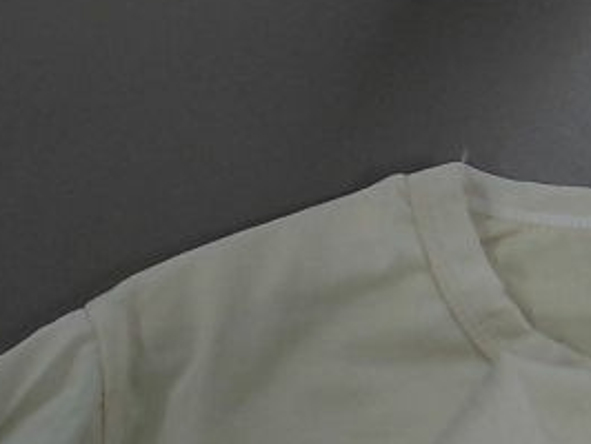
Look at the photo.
- please estimate depth for the point at 343,96
- roughly 37.4 centimetres
- distance the point at 343,96 and the point at 489,420
- roughly 12.7 centimetres
- Checking: how far is the point at 536,147 from my camera right now?
- roughly 36.7 centimetres
- Any idea how far the point at 478,411 is from the point at 221,23?
- roughly 17.1 centimetres
- What's the length of the vector from the point at 325,101 to the point at 536,147?
- roughly 7.6 centimetres
- What's the distance from my viewpoint to the point at 372,196?
- roughly 35.3 centimetres
- Of the two, the point at 325,101 and the point at 489,420, which is closest to the camera?
- the point at 489,420
- What depth would a depth sensor at the camera report for the point at 221,23?
- roughly 38.6 centimetres
